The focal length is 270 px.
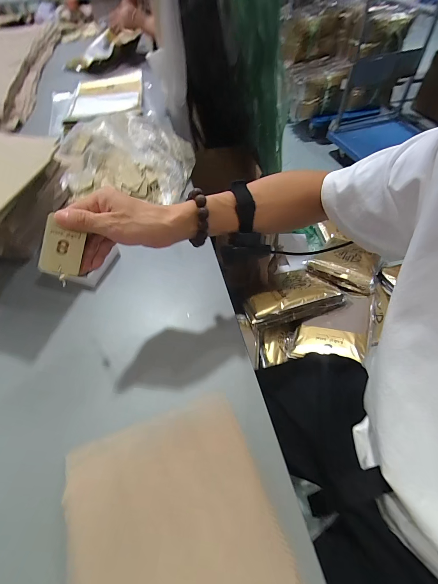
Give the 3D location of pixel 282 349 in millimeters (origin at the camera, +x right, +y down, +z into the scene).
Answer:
(236, 214, 1005)

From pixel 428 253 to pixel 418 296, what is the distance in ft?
0.14

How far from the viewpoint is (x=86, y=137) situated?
615mm

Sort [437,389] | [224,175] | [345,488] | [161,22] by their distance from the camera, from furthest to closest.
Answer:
1. [224,175]
2. [161,22]
3. [345,488]
4. [437,389]

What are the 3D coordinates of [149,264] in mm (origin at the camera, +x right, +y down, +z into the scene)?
(-128, -51, 502)

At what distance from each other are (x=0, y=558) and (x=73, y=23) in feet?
7.37

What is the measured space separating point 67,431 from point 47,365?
0.329ft

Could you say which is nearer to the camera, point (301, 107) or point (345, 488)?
point (345, 488)

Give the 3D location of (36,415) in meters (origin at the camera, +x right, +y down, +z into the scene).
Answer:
(-0.253, 0.172, 0.377)

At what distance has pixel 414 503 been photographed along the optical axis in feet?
0.94

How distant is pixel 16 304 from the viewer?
47.9cm

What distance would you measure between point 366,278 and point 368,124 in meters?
1.55

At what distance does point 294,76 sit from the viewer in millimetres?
1902

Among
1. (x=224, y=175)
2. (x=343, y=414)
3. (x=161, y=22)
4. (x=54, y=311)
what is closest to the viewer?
(x=343, y=414)

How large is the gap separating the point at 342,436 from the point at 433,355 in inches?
8.32

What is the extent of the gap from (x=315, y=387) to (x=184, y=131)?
0.98 meters

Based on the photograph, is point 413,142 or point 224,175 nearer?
point 413,142

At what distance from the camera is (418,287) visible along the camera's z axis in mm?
255

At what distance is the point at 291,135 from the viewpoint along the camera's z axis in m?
2.10

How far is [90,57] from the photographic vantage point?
1.15 metres

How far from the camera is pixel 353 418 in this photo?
418mm

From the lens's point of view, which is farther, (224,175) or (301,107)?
(301,107)

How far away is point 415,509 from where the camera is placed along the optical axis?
0.28 m
